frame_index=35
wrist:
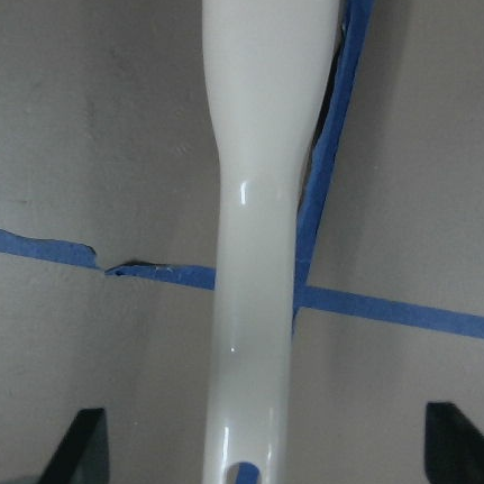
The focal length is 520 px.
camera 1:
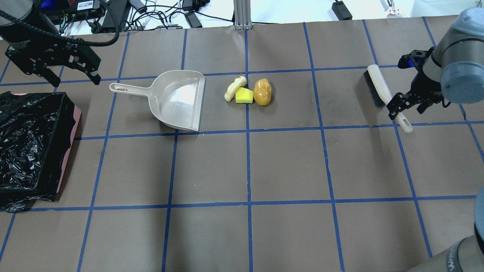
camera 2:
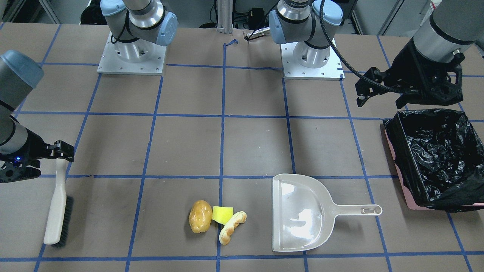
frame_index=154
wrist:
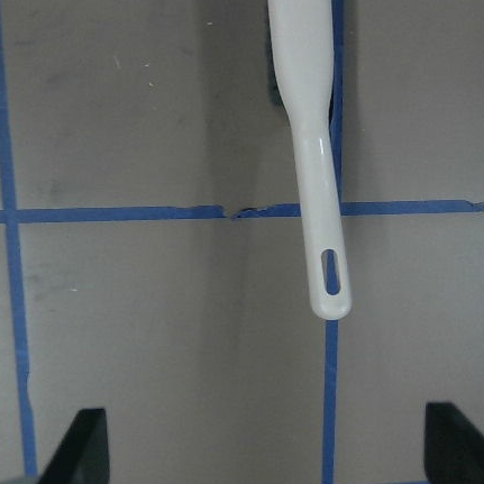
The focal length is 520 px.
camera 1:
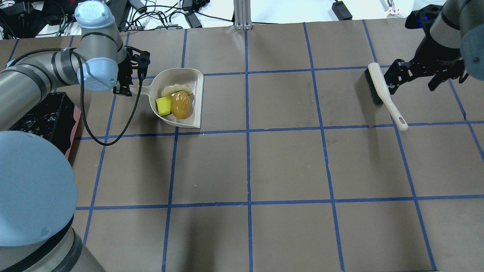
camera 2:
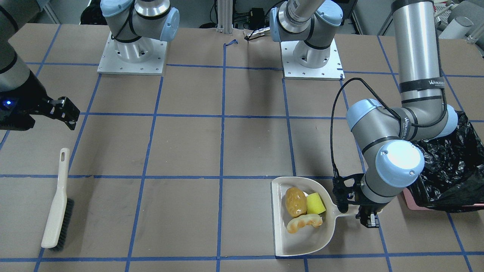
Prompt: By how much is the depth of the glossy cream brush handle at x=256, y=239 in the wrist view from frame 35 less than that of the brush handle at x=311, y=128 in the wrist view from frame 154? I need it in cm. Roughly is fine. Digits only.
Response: 17

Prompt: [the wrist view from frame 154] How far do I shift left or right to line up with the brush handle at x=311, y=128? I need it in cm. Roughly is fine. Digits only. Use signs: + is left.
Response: -4

